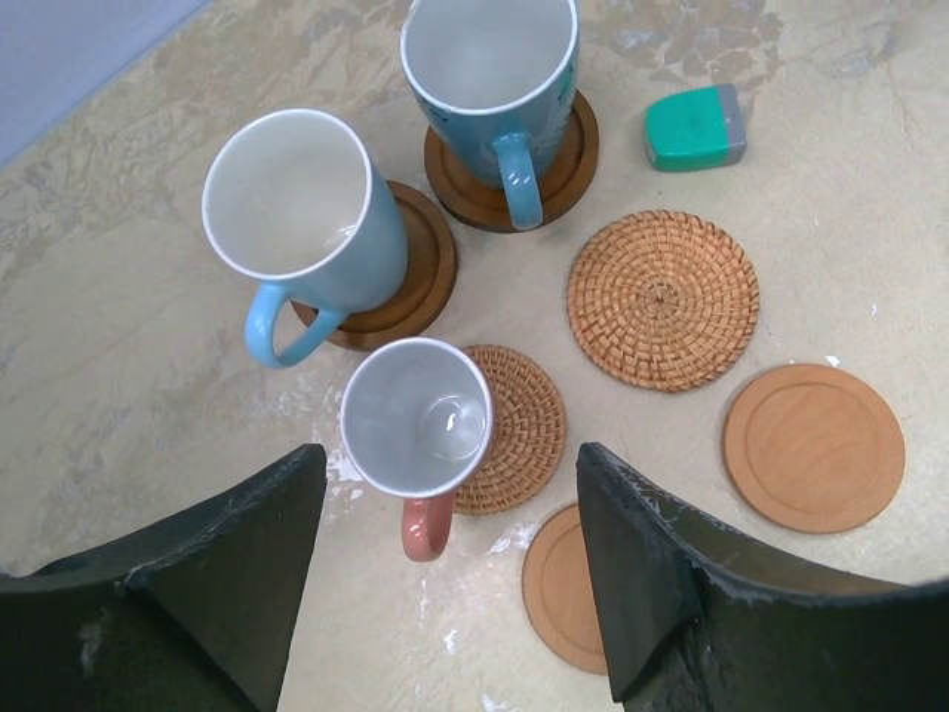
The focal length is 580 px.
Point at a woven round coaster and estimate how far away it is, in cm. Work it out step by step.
Pixel: (663, 288)
Edge pixels: (572, 269), (752, 330)
Size in the image = √((752 - 572)² + (330 - 269)²) = 190 px
Physical size ≈ 10.7 cm
Depth = focal length × physical size / size in the image = 580 × 10.7 / 190 = 32.7 cm
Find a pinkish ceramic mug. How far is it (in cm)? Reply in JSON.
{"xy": [417, 401], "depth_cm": 32.0}
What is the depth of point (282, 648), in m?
0.115
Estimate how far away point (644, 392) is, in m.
0.329
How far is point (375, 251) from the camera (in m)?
0.280
